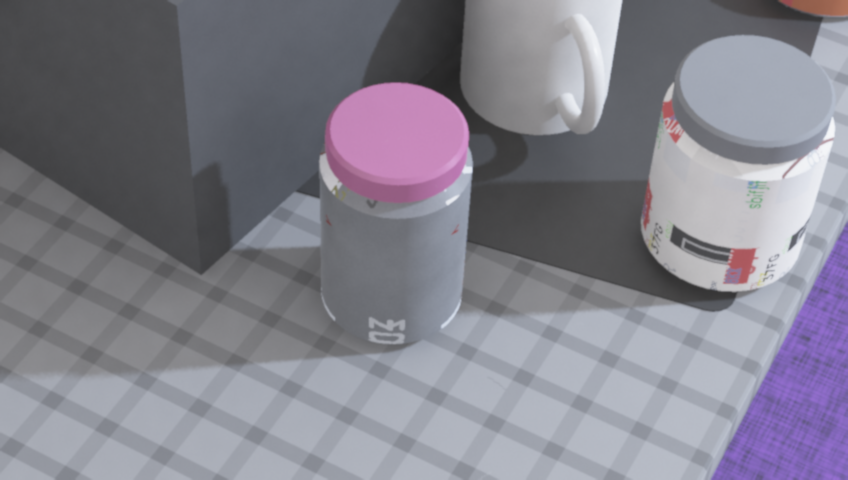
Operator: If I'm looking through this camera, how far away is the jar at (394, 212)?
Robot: 75.2 cm
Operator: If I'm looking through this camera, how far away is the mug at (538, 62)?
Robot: 87.9 cm
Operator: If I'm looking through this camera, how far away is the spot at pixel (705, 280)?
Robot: 84.1 cm
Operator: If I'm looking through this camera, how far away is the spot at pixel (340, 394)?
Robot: 80.5 cm
